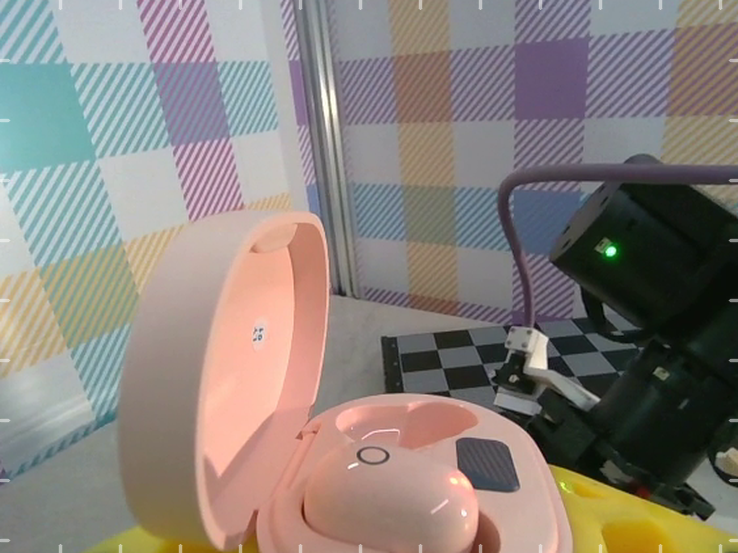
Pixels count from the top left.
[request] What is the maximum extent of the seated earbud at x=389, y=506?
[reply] 21 millimetres
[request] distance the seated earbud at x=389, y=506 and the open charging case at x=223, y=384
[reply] 32 millimetres
